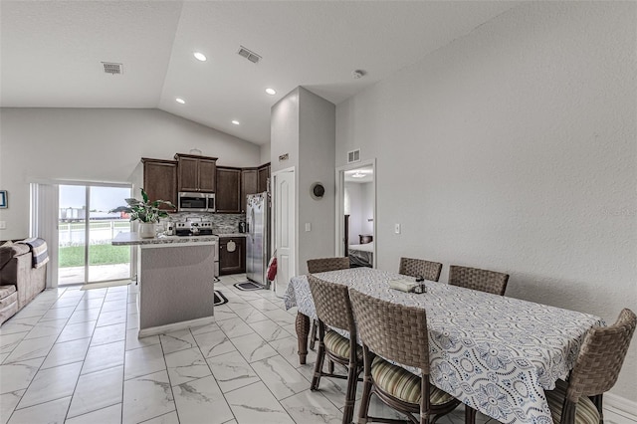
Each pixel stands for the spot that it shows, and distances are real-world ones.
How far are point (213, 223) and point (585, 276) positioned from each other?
6.31m

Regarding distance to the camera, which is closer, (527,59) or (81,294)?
(527,59)

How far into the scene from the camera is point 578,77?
2160mm

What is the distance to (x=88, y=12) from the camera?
2869 millimetres

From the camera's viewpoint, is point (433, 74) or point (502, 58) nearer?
point (502, 58)

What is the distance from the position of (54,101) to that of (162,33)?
3010mm

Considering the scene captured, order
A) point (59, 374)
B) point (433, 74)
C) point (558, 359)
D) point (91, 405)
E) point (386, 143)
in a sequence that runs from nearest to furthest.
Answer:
point (558, 359) → point (91, 405) → point (59, 374) → point (433, 74) → point (386, 143)

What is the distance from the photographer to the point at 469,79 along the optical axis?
9.43 ft

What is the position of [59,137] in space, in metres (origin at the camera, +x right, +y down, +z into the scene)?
(-4.79, -1.37, 5.16)

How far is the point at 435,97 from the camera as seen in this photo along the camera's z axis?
3.19m

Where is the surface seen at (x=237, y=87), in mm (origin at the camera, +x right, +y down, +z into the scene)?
(-1319, -2031, 4543)

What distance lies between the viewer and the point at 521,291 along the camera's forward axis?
2.47m

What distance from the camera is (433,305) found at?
1.79 m

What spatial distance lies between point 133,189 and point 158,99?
1909 millimetres

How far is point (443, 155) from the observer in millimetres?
3105

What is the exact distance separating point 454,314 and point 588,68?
2152mm

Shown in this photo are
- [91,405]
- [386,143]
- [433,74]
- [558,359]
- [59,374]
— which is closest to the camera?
[558,359]

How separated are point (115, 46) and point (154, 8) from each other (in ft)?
3.07

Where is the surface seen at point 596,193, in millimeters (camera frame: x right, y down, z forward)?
(2069, -137, 2078)

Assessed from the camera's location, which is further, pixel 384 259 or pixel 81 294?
pixel 81 294

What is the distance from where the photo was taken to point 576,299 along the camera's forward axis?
85.3 inches

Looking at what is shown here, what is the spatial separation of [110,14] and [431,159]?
381 cm

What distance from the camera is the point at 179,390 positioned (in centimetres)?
218
